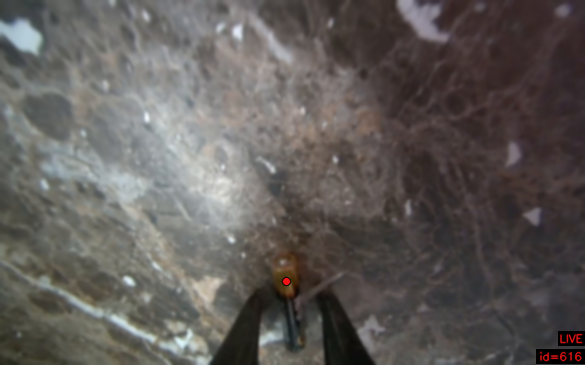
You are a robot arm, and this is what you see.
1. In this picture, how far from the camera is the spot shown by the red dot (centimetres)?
about 8 centimeters
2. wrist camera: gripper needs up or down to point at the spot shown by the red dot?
up
